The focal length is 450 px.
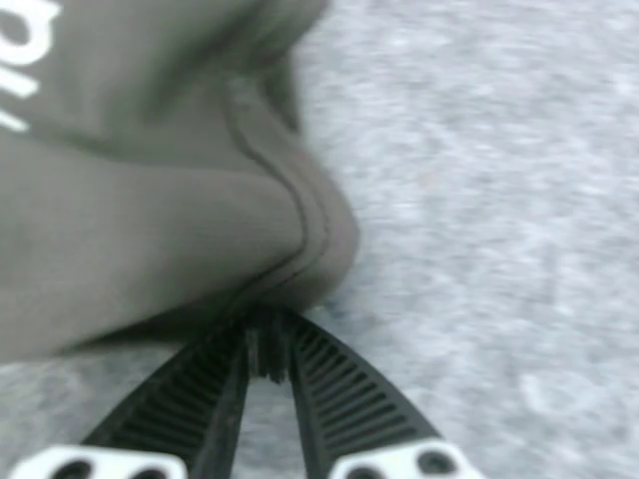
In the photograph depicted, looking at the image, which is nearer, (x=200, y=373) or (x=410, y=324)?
(x=200, y=373)

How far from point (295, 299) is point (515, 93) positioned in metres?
0.100

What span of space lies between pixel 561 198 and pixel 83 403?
0.503 feet

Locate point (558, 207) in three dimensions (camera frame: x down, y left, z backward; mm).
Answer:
(-8, -74, -138)

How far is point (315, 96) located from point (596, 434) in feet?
0.426

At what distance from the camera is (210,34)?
0.145 metres

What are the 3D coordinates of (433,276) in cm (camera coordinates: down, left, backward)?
(1.3, -3.6, -13.6)

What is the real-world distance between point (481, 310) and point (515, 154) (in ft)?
0.169

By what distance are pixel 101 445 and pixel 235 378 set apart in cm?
3.0

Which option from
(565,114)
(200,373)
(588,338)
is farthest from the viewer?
(565,114)

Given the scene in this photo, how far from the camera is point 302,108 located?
152mm

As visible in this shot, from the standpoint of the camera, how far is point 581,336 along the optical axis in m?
0.126

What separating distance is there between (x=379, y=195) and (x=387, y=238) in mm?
14

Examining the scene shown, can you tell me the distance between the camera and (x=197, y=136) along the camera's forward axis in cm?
14.2

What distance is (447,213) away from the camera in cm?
14.1

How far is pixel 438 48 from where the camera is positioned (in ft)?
0.521

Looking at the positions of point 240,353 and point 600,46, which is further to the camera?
point 600,46

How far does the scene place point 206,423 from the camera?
87 millimetres

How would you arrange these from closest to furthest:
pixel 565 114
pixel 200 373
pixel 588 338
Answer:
pixel 200 373, pixel 588 338, pixel 565 114

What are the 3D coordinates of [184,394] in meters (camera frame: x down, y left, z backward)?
(0.033, 0.026, -0.092)

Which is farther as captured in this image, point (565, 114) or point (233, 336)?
point (565, 114)

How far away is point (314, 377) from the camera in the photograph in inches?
3.93

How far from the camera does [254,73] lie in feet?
0.491
